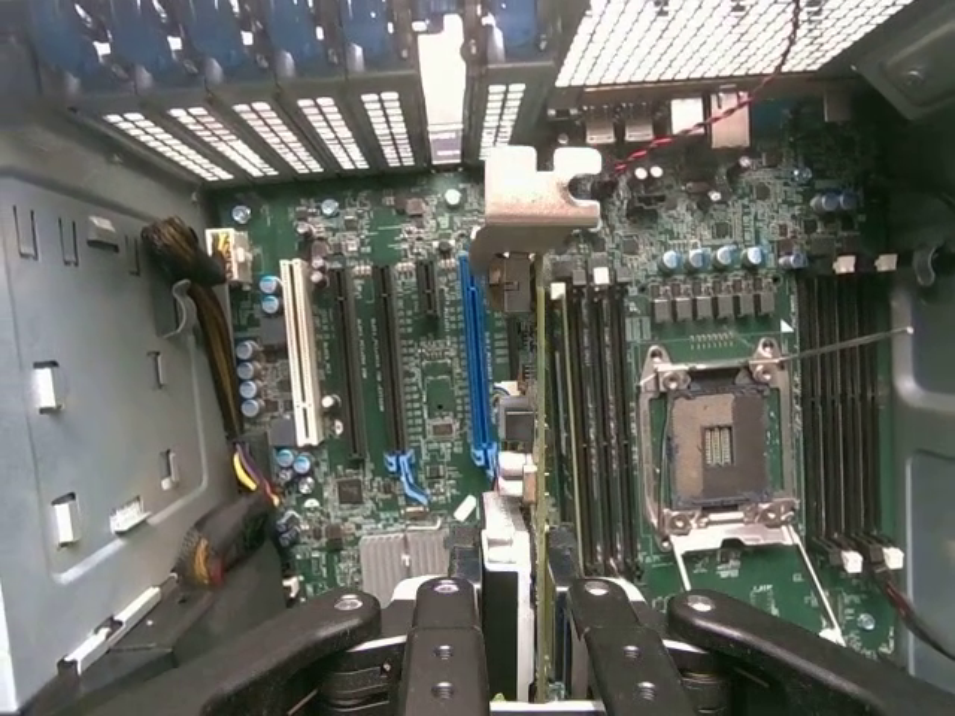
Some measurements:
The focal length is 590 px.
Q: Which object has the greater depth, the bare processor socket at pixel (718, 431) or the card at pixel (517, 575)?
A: the bare processor socket
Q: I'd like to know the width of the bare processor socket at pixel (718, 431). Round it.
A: 7 centimeters
